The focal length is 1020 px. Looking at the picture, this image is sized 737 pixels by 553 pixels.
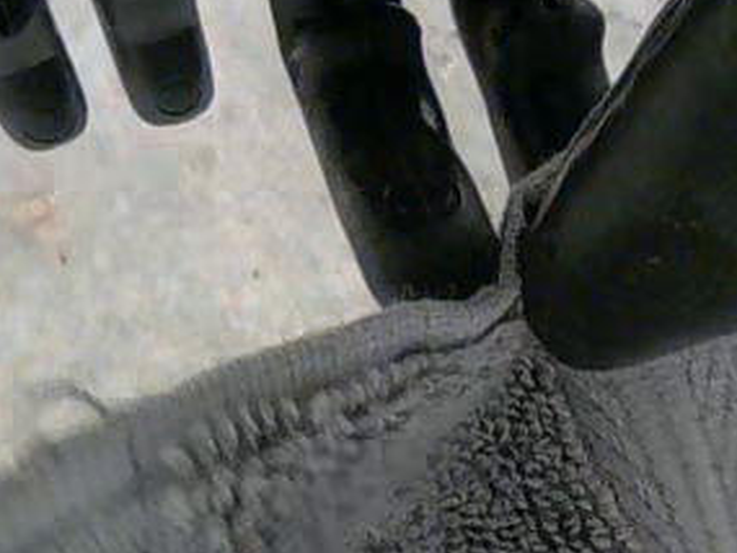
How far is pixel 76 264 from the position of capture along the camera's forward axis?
68.5 cm

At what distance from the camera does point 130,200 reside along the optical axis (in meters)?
0.700

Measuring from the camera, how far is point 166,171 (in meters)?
0.709

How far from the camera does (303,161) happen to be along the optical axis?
0.732 m

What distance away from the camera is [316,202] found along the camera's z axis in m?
0.729

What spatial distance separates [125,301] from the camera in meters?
0.688

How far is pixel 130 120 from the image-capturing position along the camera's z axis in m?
0.709

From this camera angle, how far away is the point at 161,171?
2.324ft

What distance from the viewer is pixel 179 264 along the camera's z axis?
70.0 cm
